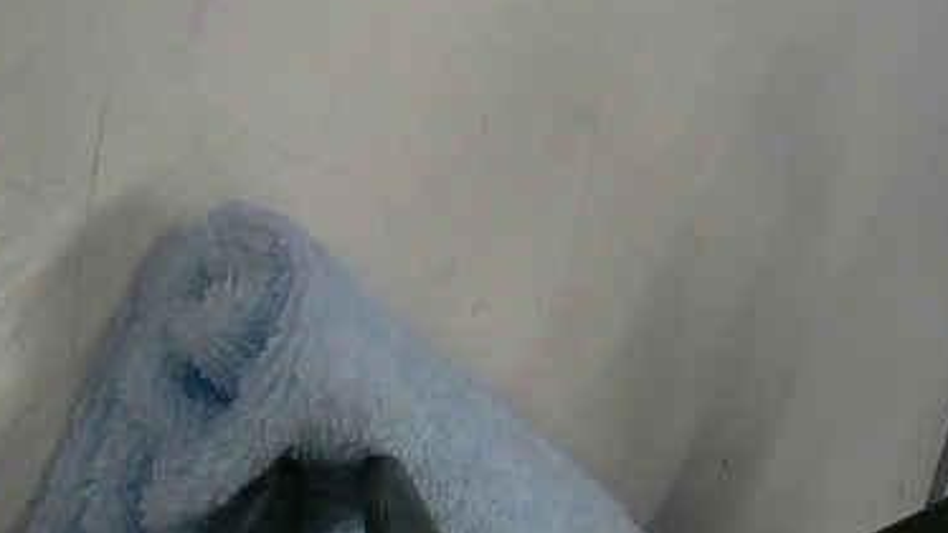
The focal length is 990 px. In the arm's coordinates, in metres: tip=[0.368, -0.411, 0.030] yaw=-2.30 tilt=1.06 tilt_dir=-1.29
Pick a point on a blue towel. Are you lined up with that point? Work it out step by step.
Blue towel: at (249, 354)
Spot straight below the gripper: (331, 468)
Offset right in the picture ≈ -0.017 m
Offset up in the picture ≈ 0.017 m
Picture right, in the arm's axes = (cos(yaw), sin(yaw)) = (cos(-2.30), sin(-2.30)) = (-0.666, -0.746)
Picture up, in the arm's axes = (-sin(yaw), cos(yaw)) = (0.746, -0.666)
Move = offset right · picture right + offset up · picture up = -0.017 · (-0.666, -0.746) + 0.017 · (0.746, -0.666) = (0.024, 0.001) m
Goal = tip + move = (0.368, -0.411) + (0.024, 0.001) = (0.392, -0.410) m
Distance to move = √(0.024² + 0.001²) = 0.024 m
Lined up (within 0.02 m)? 0.024 ≥ 0.02, so no
